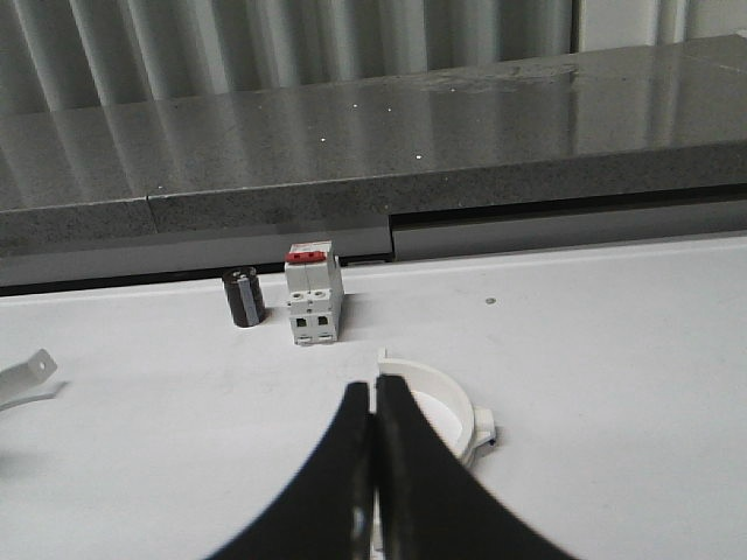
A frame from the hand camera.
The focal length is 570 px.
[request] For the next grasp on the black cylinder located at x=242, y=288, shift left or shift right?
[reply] Left.
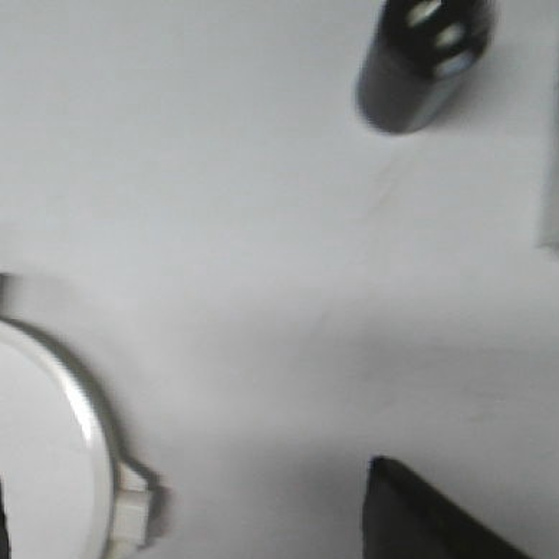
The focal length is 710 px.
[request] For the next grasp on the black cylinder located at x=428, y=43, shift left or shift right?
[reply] Right.
